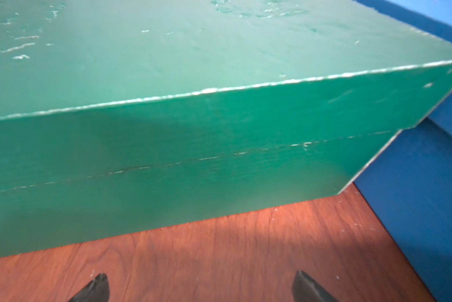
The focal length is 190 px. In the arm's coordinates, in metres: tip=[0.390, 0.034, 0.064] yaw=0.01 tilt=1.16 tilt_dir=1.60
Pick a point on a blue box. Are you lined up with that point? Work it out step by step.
Blue box: pixel (419, 185)
Where the gripper would land if lowered straight down: (206, 294)
Offset right in the image ≈ 0.159 m
Offset up in the image ≈ 0.057 m
Image right, in the arm's axes = (cos(yaw), sin(yaw)) = (cos(0.01), sin(0.01)) = (1.000, 0.010)
Image up, in the arm's axes = (-sin(yaw), cos(yaw)) = (-0.010, 1.000)
Move = offset right × image right + offset up × image up = 0.159 × (1.000, 0.010) + 0.057 × (-0.010, 1.000) = (0.158, 0.059) m
New position = tip + move = (0.390, 0.034) + (0.158, 0.059) = (0.548, 0.093) m
Length of the move = √(0.158² + 0.059²) = 0.169 m
Lined up (within 0.02 m)? 0.169 ≥ 0.02, so no
